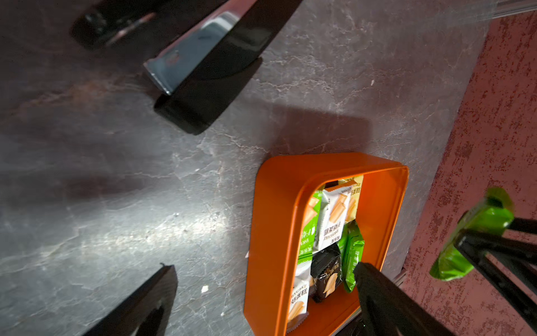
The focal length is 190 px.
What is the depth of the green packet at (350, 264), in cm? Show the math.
Actual size ≈ 8.8 cm
Edge pixels: (347, 291), (357, 225)
Size in pixels = √((357 − 347)² + (291 − 225)²) = 67 px
Distance from the camera = focal length × actual size ÷ size in pixels = 190 × 8.8 ÷ 67 = 25.0 cm
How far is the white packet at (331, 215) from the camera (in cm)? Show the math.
Actual size ≈ 7.2 cm
Edge pixels: (322, 249), (340, 185)
Size in pixels = √((340 − 322)² + (249 − 185)²) = 66 px
Distance from the camera = focal length × actual size ÷ size in pixels = 190 × 7.2 ÷ 66 = 20.7 cm
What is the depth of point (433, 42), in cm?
30.9
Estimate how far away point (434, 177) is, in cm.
58.6
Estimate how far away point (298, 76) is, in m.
0.170
